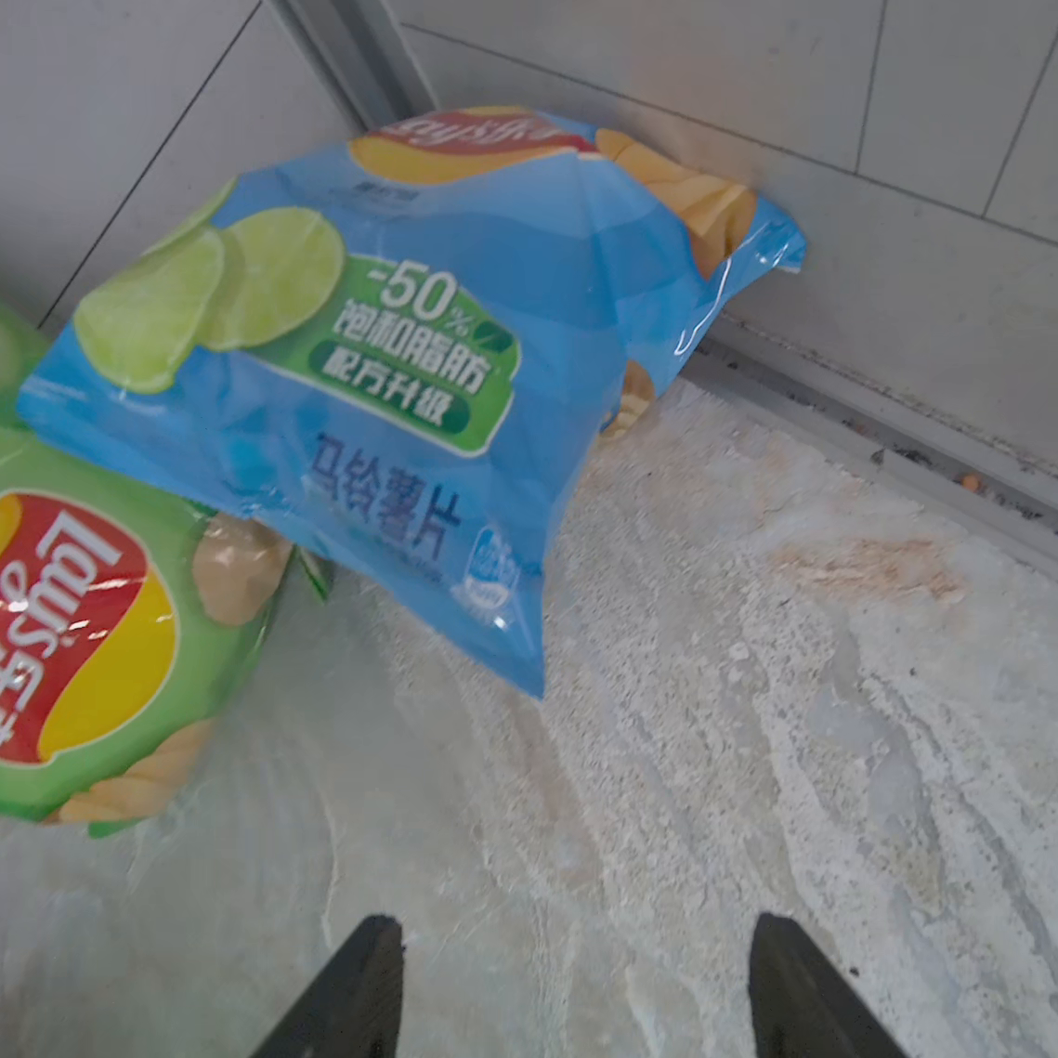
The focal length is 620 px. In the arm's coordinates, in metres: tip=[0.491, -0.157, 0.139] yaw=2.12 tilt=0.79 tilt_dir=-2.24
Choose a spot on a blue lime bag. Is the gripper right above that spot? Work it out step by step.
Blue lime bag: at (370, 354)
Where the gripper would land: (697, 850)
Offset right in the picture ≈ -0.053 m
Offset up in the picture ≈ 0.110 m
Picture right, in the arm's axes = (cos(yaw), sin(yaw)) = (cos(2.12), sin(2.12)) = (-0.522, 0.853)
Picture up, in the arm's axes = (-sin(yaw), cos(yaw)) = (-0.853, -0.522)
Move = offset right * picture right + offset up * picture up = -0.053 * (-0.522, 0.853) + 0.110 * (-0.853, -0.522) = (-0.066, -0.103) m
New position = tip + move = (0.491, -0.157) + (-0.066, -0.103) = (0.425, -0.260) m
Distance to move = sqrt((-0.066)^2 + (-0.103)^2) = 0.122 m
Lined up (within 0.02 m)? 0.122 >= 0.02, so no
